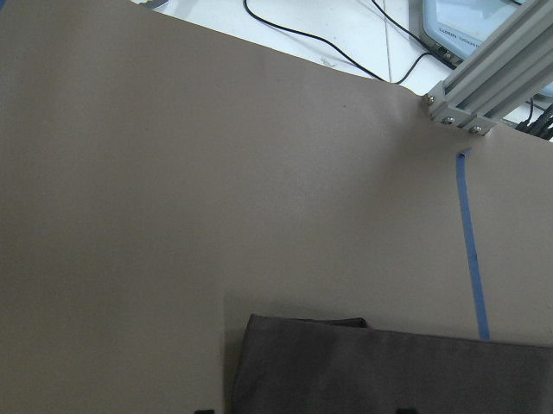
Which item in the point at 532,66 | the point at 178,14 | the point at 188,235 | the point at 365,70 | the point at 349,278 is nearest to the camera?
the point at 188,235

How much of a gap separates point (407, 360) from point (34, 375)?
0.759ft

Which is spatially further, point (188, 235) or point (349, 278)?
point (349, 278)

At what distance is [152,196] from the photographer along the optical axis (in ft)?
0.883

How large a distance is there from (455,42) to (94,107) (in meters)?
0.552

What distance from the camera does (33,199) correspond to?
24.3cm

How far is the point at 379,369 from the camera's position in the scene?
0.894ft

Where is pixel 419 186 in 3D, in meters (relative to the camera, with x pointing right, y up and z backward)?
(0.126, 0.020, -0.355)

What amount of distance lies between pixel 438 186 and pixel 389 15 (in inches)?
15.65

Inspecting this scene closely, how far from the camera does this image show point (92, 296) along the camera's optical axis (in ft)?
0.764

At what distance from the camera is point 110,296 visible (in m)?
0.236

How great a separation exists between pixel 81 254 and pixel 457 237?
0.292 m

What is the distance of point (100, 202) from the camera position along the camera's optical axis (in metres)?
0.256

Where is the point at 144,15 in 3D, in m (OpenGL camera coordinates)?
(-0.108, 0.159, -0.328)

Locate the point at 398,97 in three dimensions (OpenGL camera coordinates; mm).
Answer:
(118, 109, -391)

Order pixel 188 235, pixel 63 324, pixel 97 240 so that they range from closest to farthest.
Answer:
1. pixel 63 324
2. pixel 97 240
3. pixel 188 235

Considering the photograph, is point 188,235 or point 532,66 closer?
point 188,235

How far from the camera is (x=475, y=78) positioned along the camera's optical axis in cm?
34.3

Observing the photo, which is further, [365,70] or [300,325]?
[365,70]

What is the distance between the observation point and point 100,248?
245mm

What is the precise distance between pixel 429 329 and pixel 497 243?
0.118 m

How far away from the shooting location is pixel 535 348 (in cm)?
32.5

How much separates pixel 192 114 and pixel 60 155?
0.096 m
